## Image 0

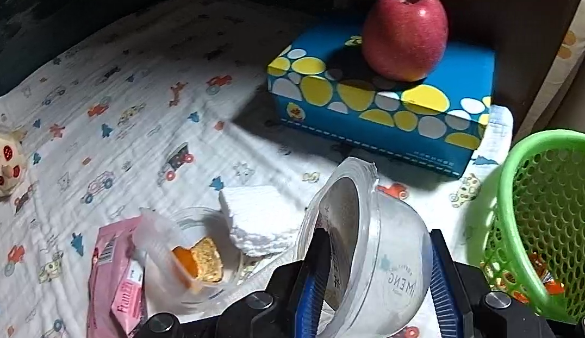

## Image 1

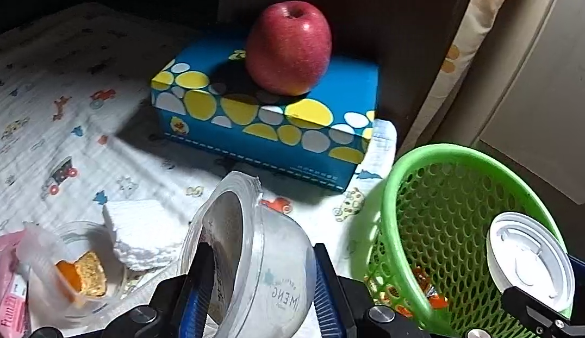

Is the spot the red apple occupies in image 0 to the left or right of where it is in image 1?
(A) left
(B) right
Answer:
(B)
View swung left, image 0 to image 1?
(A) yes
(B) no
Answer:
(B)
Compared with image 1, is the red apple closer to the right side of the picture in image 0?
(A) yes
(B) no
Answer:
(A)
